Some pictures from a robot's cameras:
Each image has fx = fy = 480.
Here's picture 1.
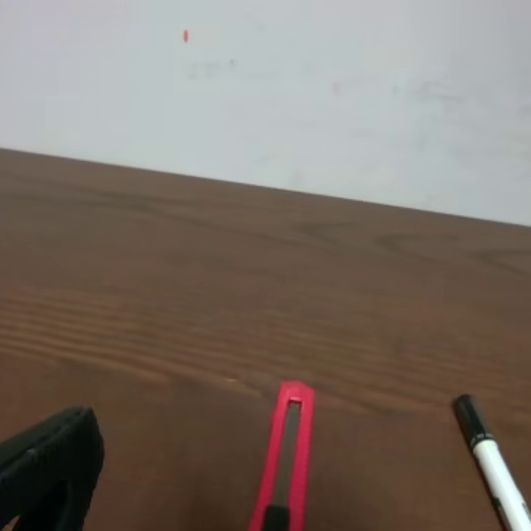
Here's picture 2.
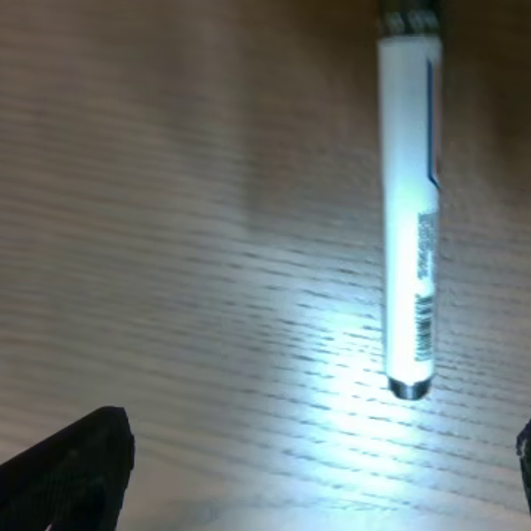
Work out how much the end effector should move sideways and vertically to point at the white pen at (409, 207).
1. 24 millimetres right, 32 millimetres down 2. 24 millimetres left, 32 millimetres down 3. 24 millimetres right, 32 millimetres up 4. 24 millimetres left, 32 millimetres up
3
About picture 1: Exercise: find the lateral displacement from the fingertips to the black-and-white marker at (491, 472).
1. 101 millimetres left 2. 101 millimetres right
2
